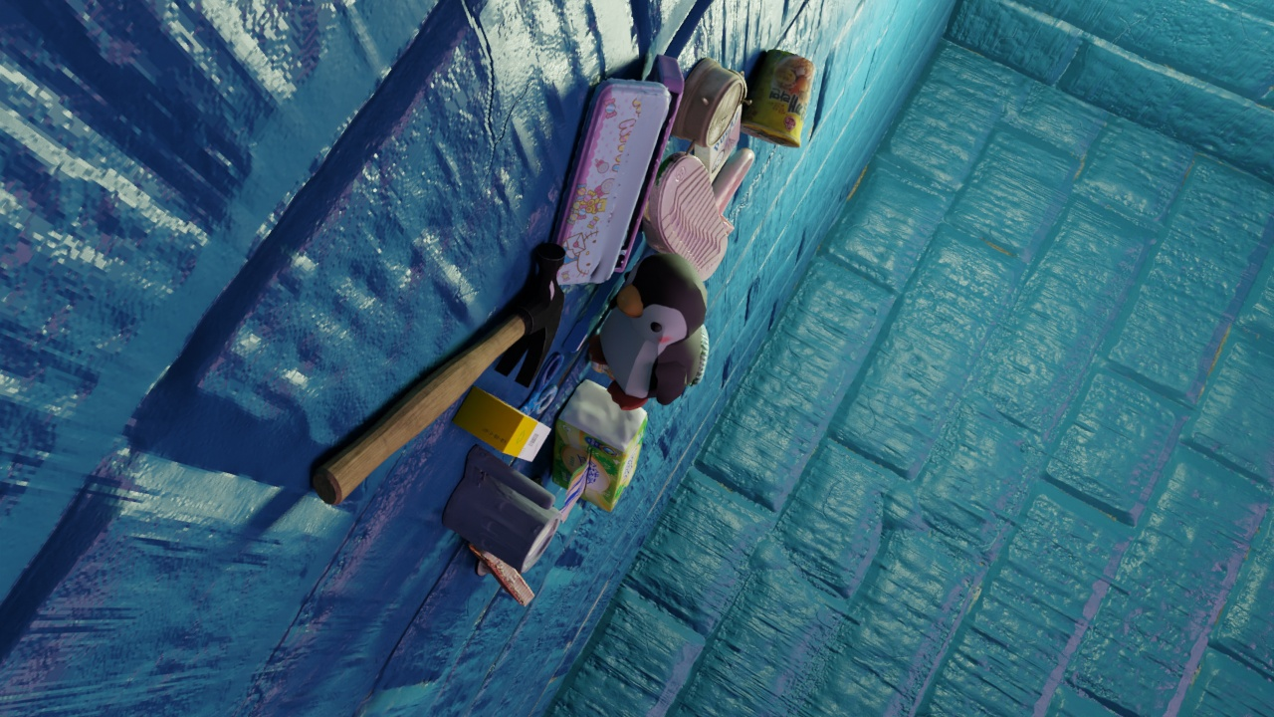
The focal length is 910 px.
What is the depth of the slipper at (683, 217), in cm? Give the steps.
Opposite edges: (649, 195), (728, 244)
True size across the view ≈ 11.3 cm
Size in the image = sqrt((728 - 649)^2 + (244 - 195)^2) = 93 px
Distance = focal length * true size / size in the image = 910 * 11.3 / 93 = 110.6 cm
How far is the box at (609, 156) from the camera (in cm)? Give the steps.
Opposite edges: (660, 54), (593, 283)
True size across the view ≈ 22.4 cm
Size in the image = sqrt((660 - 593)^2 + (283 - 54)^2) = 239 px
Distance = focal length * true size / size in the image = 910 * 22.4 / 239 = 85.3 cm
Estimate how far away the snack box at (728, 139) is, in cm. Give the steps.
Opposite edges: (734, 84), (713, 179)
True size across the view ≈ 12.2 cm
Size in the image = sqrt((734 - 713)^2 + (179 - 84)^2) = 97 px
Distance = focal length * true size / size in the image = 910 * 12.2 / 97 = 114.5 cm
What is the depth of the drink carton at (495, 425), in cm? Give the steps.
Opposite edges: (461, 403), (540, 448)
True size across the view ≈ 9.1 cm
Size in the image = sqrt((540 - 461)^2 + (448 - 403)^2) = 91 px
Distance = focal length * true size / size in the image = 910 * 9.1 / 91 = 91.0 cm
